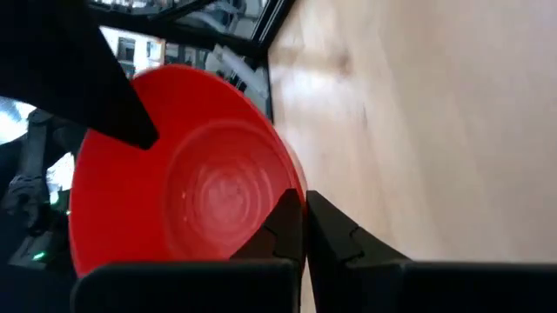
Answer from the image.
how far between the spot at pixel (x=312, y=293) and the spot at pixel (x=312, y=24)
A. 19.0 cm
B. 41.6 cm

B

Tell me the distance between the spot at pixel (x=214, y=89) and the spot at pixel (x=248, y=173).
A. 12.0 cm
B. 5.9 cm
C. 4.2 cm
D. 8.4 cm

C

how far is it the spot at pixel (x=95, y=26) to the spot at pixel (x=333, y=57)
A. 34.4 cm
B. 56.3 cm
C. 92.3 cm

A

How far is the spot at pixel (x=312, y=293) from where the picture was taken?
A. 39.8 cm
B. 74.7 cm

A

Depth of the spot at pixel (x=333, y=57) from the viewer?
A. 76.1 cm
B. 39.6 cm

B

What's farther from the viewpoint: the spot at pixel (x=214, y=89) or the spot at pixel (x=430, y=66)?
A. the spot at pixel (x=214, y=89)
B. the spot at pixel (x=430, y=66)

B

